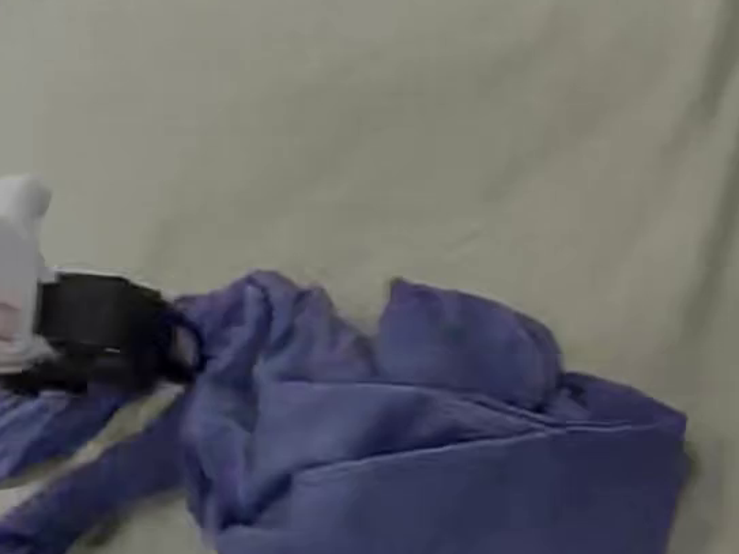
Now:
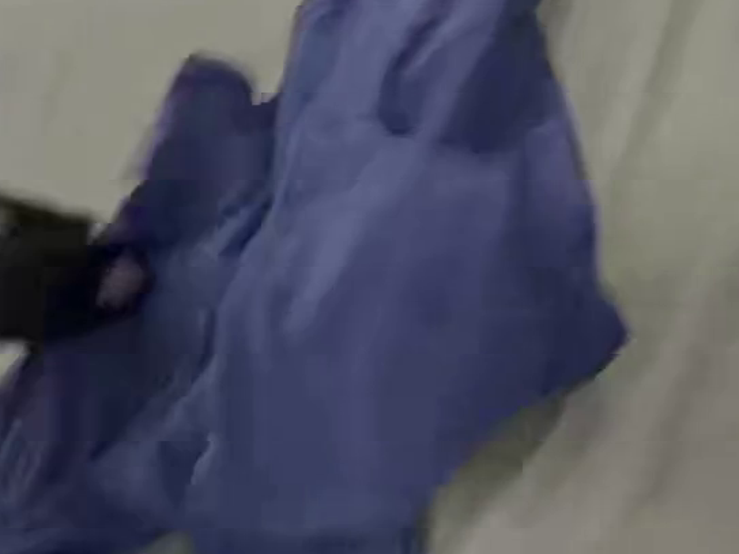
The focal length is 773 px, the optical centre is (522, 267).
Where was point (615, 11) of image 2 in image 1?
[678, 145]
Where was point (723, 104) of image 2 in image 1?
out of view
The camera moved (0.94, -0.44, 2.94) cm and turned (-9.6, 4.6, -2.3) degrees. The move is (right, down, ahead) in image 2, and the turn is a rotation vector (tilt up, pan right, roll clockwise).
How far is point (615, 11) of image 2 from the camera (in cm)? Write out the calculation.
Match in image 1: (678, 145)
Lens distortion: too large to triangulate
Depth by eye ~ 34.8 cm
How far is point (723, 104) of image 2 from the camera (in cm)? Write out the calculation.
Match in image 1: out of view, so can't triangulate
Depth by eye ~ 31.0 cm
